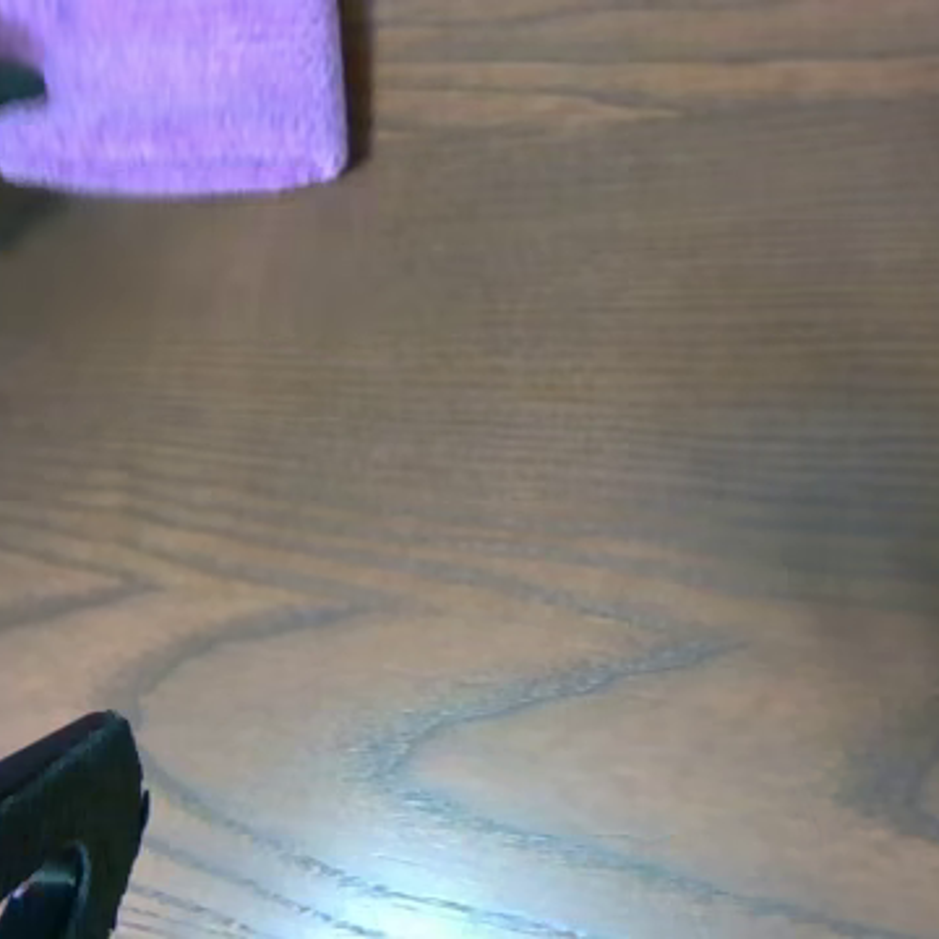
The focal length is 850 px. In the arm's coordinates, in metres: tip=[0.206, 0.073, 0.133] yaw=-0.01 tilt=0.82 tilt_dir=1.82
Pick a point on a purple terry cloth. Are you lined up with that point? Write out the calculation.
Purple terry cloth: at (189, 108)
Spot straight below the gripper: (684, 779)
Error right in the image ≈ -0.163 m
Error up in the image ≈ 0.230 m
Image right, in the arm's axes = (cos(yaw), sin(yaw)) = (cos(-0.01), sin(-0.01)) = (1.000, -0.010)
Image up, in the arm's axes = (-sin(yaw), cos(yaw)) = (0.010, 1.000)
Move = error right × image right + error up × image up = -0.163 × (1.000, -0.010) + 0.230 × (0.010, 1.000) = (-0.161, 0.232) m
New position = tip + move = (0.206, 0.073) + (-0.161, 0.232) = (0.045, 0.305) m
Distance to move = √((-0.161)² + 0.232²) = 0.282 m
Lined up (within 0.02 m)? 0.282 ≥ 0.02, so no
